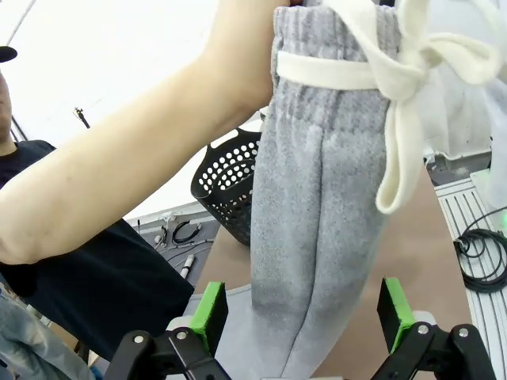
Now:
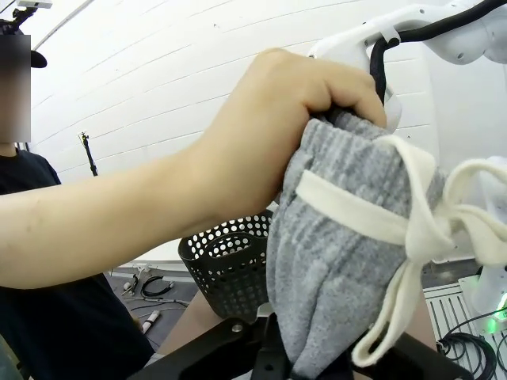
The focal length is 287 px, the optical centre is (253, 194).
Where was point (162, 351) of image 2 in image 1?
[198, 290]
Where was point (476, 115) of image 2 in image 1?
[465, 10]
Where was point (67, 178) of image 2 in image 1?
hidden
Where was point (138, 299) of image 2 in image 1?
[171, 249]
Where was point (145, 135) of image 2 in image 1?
[138, 91]
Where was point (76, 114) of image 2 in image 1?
[65, 92]
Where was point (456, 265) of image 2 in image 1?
[471, 160]
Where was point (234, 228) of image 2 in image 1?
[239, 157]
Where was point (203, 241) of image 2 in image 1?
[214, 176]
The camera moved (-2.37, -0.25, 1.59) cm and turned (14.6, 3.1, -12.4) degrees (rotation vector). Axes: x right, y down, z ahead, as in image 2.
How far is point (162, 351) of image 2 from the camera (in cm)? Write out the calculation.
In image 1: (198, 290)
Lens distortion: too large to triangulate
Depth ~ 54.8 cm
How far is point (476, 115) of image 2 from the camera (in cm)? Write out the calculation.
In image 1: (465, 10)
Lens distortion: too large to triangulate
Depth ~ 124.4 cm
